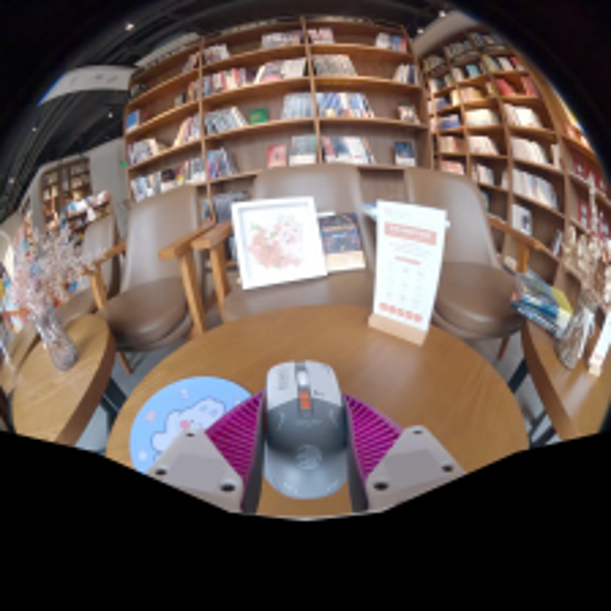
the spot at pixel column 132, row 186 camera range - 1.54 meters
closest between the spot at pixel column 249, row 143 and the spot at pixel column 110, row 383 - the spot at pixel column 110, row 383
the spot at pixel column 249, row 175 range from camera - 1.74 meters
